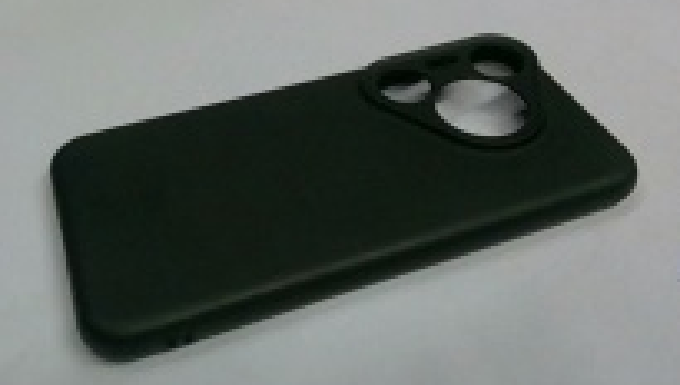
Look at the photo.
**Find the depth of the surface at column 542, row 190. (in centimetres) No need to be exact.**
roughly 21 cm

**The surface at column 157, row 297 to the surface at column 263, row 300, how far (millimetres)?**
roughly 26 mm

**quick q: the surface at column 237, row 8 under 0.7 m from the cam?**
yes

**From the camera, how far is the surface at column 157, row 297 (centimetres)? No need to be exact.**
roughly 18 cm

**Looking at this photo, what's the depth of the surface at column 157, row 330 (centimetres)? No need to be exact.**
roughly 17 cm

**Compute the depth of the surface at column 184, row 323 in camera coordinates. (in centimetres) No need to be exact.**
roughly 17 cm

